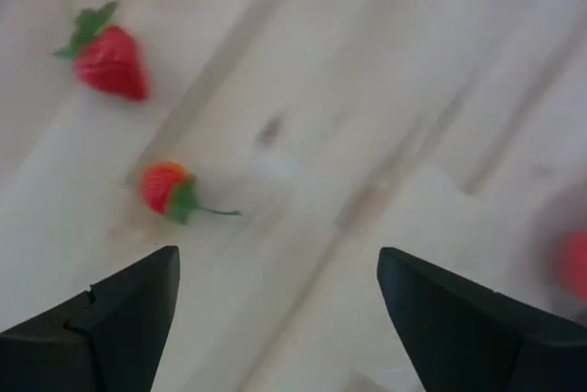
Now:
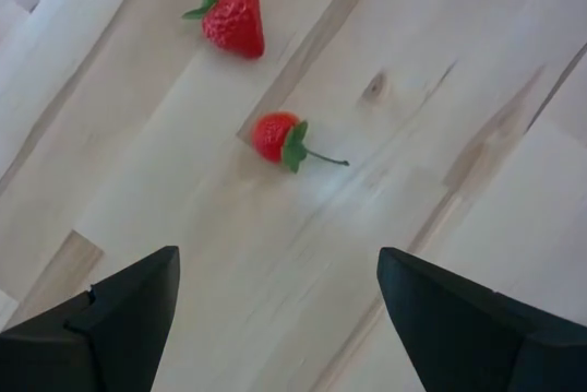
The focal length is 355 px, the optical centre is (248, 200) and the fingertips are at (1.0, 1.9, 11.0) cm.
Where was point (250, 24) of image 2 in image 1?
[127, 71]
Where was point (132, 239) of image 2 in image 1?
[9, 299]
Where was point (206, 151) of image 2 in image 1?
[90, 200]
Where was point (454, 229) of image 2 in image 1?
[345, 267]
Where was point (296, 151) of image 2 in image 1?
[185, 203]
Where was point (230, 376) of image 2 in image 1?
out of view
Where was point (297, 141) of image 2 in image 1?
[185, 193]
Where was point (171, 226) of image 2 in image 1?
[53, 283]
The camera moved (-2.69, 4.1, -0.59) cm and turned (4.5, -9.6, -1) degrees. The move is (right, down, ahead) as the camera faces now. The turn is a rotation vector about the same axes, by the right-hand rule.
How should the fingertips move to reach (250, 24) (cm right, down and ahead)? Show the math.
In image 1: (127, 71)
Lens distortion: small
Corrected for the turn = (127, 71) rotated by (-4.5, 9.6, 1) degrees = (194, 105)
Parallax in y = 105 - 24 = 81 px
Pixels from centre = 105 - 200 = -95 px
Depth = (focal length × move down - pixels from centre × move ahead) / parallax = (355 × 4.1 - (-95) × (-0.59)) / 81 = (1455.5 - 56.05) / 81 = 1399.45 / 81 = 17.3 cm
Right of the camera = (x - centre x) × depth / focal length = (250 - 248) × 17.3 / 355 = 0.1 cm
Down from the camera = (y - centre y) × depth / focal length = (24 - 200) × 17.3 / 355 = -8.6 cm
Offset = (right, down, depth) - fingertips = (0.1, -8.6, 17.3) - (1.0, 1.9, 11.0) = (-0.9, -10.5, 6.3) cm
Would closing now pinch that exact spot? no
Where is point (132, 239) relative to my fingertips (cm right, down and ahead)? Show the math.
In image 1: (9, 299)
Lens distortion: small
Corrected for the turn = (9, 299) rotated by (-4.5, 9.6, 1) degrees = (81, 316)
Parallax in y = 316 - 239 = 77 px
Pixels from centre = 316 - 200 = 116 px
Depth = (focal length × move down - pixels from centre × move ahead) / parallax = (355 × 4.1 - 116 × (-0.59)) / 77 = (1455.5 - (-68.44)) / 77 = 1523.94 / 77 = 19.8 cm
Right of the camera = (x - centre x) × depth / focal length = (132 - 248) × 19.8 / 355 = -6.5 cm
Down from the camera = (y - centre y) × depth / focal length = (239 - 200) × 19.8 / 355 = 2.2 cm
Offset = (right, down, depth) - fingertips = (-6.5, 2.2, 19.8) - (1.0, 1.9, 11.0) = (-7.5, 0.3, 8.8) cm
Would closing now pinch that exact spot? no
